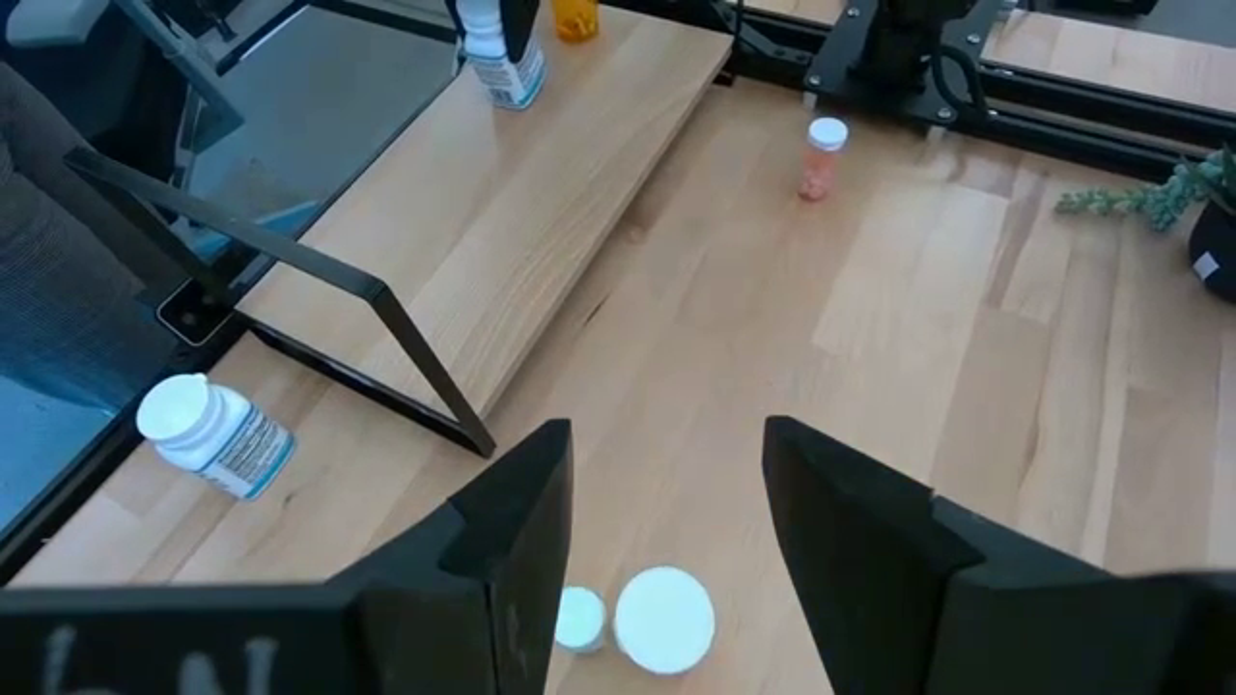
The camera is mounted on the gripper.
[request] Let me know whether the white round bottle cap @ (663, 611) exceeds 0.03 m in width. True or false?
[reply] True.
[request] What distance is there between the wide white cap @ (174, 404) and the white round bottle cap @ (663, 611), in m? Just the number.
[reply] 0.284
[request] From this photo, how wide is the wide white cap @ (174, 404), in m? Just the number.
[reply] 0.036
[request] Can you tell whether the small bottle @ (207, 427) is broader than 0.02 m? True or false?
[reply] True.
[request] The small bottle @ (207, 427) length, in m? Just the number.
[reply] 0.089
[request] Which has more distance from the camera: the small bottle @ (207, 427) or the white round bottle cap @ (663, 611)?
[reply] small bottle
